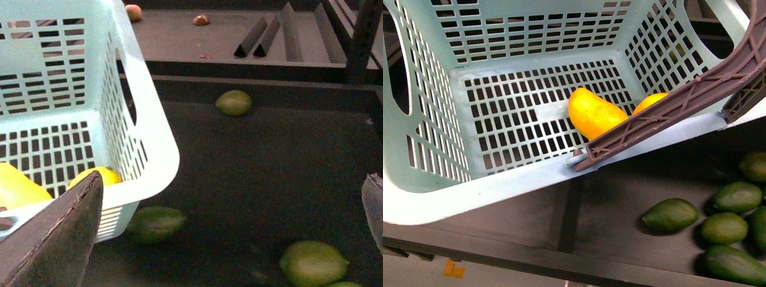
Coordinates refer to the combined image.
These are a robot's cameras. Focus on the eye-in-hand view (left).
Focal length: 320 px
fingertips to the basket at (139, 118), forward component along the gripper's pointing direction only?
0.160 m
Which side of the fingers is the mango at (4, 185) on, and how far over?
left 0.229 m
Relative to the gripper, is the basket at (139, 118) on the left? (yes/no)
yes
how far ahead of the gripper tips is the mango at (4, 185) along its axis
0.180 m
